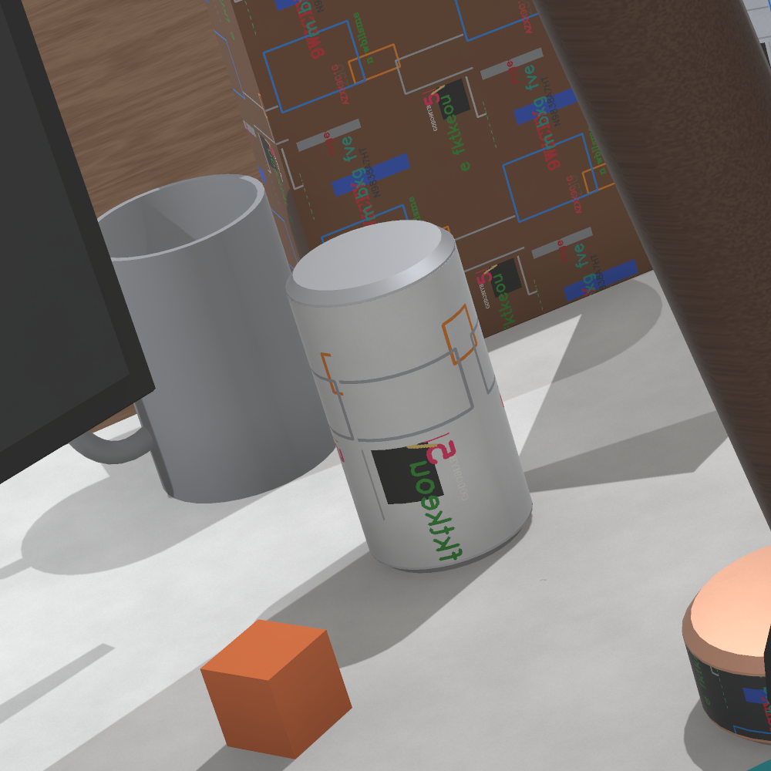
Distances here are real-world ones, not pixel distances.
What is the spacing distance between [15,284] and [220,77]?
6.910ft

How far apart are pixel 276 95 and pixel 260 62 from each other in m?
0.016

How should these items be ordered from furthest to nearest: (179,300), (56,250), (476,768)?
1. (179,300)
2. (56,250)
3. (476,768)

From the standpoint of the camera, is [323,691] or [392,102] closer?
[323,691]

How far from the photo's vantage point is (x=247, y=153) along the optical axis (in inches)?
129.09

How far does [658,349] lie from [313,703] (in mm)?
286

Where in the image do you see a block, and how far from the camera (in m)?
[276,688], 1.091 m

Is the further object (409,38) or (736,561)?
(409,38)

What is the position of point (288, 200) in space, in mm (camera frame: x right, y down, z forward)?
(-41, -79, 1342)

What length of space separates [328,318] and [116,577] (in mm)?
179

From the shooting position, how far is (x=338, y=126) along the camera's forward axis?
4.353 feet

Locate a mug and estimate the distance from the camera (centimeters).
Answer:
[213, 343], 127.5 centimeters

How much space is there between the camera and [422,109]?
1336mm

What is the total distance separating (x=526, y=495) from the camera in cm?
120.7

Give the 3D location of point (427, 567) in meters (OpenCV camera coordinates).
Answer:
(0.016, 0.069, 1.192)

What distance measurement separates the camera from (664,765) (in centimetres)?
103.1

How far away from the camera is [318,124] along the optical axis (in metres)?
1.323

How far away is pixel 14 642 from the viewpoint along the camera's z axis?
1.244 meters

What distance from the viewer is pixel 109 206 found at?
3238 millimetres
